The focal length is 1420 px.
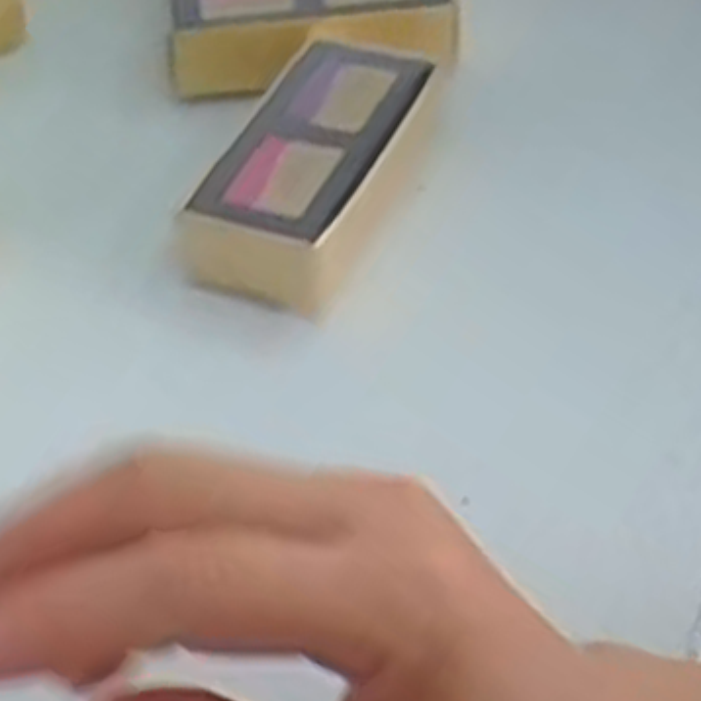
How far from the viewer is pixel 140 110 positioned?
57.8cm

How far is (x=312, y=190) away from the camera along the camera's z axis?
49.7cm

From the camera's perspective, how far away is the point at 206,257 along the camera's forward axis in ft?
1.63

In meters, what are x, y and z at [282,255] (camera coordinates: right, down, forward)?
(-0.023, -0.032, 0.483)

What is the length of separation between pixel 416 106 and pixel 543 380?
11.7 cm

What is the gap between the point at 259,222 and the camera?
0.49 m

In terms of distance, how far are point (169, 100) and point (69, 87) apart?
42 millimetres

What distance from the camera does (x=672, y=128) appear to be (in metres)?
0.60

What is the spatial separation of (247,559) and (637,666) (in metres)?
0.11

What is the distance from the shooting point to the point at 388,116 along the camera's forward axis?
537mm

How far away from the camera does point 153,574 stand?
22.8 centimetres

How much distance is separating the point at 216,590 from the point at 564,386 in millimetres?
336

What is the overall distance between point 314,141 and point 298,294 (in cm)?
6.0

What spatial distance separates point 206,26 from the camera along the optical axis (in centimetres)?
55.4

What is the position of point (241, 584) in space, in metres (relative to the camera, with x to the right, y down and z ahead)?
(-0.018, 0.038, 0.228)

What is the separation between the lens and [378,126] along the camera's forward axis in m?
0.53

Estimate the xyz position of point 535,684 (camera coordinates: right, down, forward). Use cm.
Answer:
(3.2, 5.8, 25.0)
